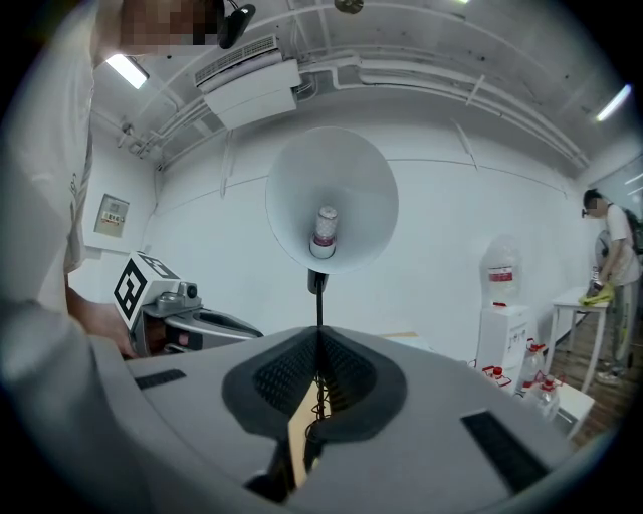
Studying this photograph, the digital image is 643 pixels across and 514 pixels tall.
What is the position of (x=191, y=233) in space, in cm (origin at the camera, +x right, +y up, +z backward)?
(-152.2, 23.5, -143.3)

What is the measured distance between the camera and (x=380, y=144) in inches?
46.53

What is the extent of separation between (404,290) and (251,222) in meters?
1.367

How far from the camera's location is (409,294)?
3.176 ft

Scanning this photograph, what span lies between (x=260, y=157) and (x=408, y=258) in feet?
5.657

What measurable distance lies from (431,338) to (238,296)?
5.189 feet

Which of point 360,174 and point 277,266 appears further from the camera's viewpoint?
point 277,266

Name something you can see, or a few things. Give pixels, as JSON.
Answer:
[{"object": "shade", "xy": [332, 199]}]

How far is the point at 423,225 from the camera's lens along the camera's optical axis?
1015 millimetres

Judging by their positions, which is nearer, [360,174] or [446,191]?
[360,174]

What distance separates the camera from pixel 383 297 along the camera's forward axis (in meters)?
0.999

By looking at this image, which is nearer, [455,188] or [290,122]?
[455,188]

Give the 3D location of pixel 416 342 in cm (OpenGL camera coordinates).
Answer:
(48.4, -46.1, -64.3)

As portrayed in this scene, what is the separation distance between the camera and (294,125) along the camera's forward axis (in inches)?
55.82

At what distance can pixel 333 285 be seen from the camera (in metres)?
1.075

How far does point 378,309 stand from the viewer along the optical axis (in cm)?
99.2

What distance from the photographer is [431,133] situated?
1110mm

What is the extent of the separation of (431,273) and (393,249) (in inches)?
13.31
